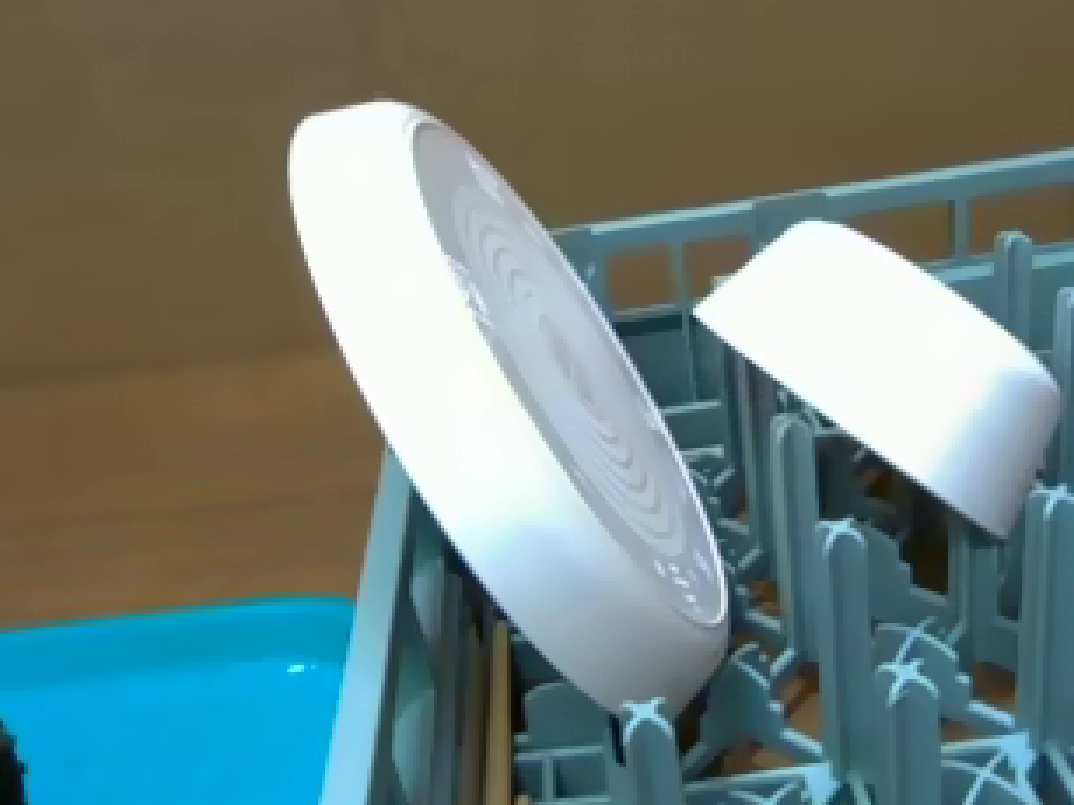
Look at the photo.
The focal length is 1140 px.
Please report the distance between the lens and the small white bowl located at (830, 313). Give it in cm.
Around 31.5 centimeters.
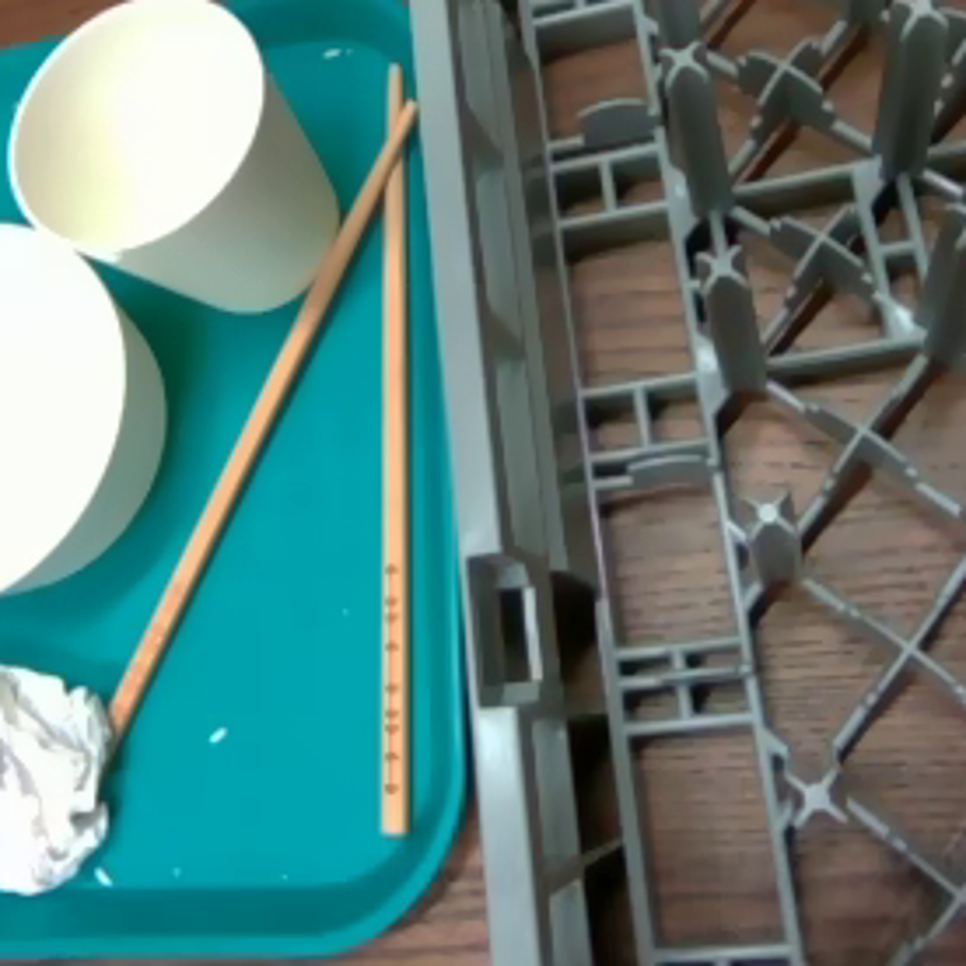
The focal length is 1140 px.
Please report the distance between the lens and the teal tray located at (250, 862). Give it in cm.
Around 32.0 centimeters.
